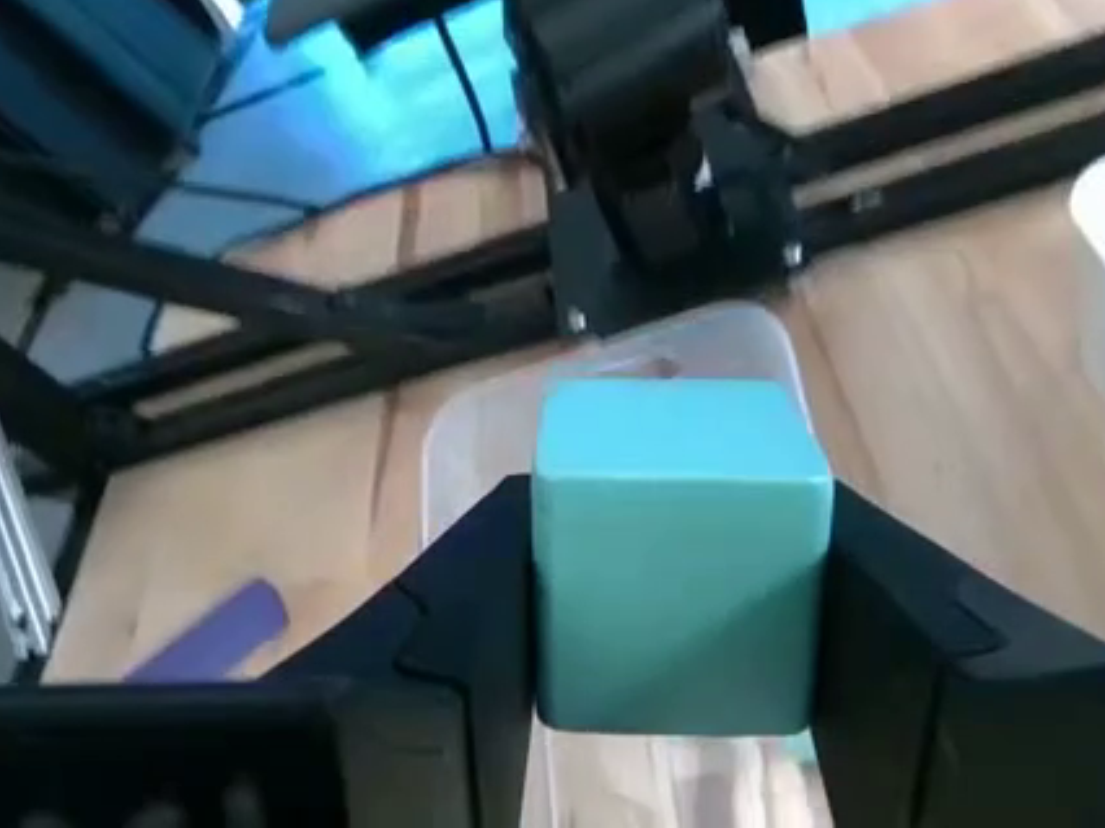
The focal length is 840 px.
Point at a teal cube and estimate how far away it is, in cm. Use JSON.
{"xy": [680, 465], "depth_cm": 8.1}
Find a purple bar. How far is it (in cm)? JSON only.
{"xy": [242, 621], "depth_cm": 38.6}
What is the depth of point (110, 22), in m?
2.290
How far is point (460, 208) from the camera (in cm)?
54.7
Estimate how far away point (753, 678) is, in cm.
8.4
